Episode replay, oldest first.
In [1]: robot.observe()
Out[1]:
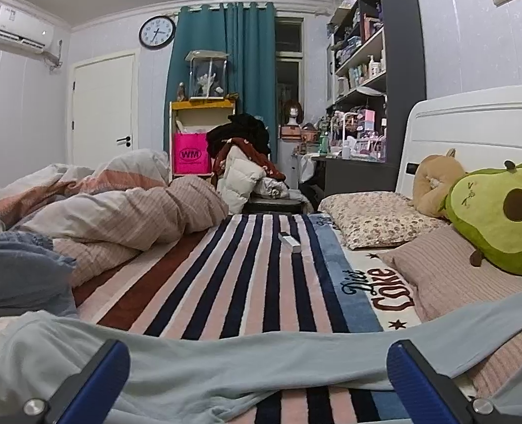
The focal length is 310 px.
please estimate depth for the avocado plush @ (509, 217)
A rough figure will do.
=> 21 inches
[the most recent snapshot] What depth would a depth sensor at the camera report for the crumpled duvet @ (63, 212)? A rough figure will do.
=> 26 inches
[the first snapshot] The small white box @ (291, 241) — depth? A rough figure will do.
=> 39 inches
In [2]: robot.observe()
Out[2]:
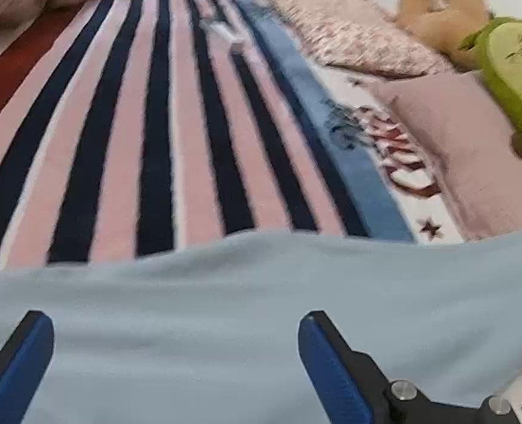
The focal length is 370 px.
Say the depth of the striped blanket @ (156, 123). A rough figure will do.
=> 16 inches
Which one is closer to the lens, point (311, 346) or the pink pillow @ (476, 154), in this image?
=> Point (311, 346)
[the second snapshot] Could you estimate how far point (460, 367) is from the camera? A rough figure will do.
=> 11 inches
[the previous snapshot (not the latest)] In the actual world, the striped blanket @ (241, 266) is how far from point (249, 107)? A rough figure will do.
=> 95 inches
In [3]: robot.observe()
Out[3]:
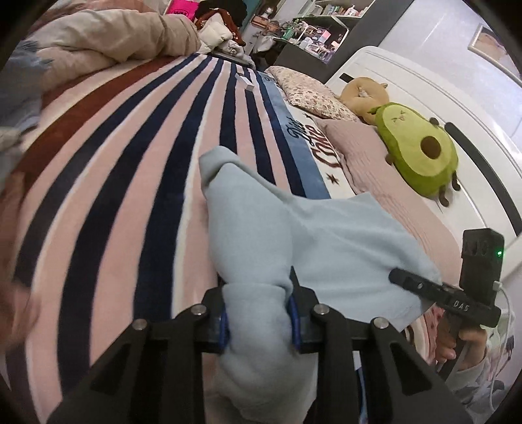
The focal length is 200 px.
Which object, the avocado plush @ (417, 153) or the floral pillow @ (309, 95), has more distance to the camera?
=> The floral pillow
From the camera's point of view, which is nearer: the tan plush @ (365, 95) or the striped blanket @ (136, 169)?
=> The striped blanket
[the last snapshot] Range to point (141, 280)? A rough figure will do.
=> 6 inches
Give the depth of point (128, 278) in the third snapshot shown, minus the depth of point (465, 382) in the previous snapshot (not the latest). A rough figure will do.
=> -5 inches
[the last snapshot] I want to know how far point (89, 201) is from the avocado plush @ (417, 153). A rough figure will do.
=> 31 inches
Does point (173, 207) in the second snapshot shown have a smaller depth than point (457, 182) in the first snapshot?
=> Yes
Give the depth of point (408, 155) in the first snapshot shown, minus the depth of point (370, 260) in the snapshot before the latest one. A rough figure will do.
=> 43 inches
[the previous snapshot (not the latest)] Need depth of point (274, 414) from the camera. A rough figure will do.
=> 8 inches
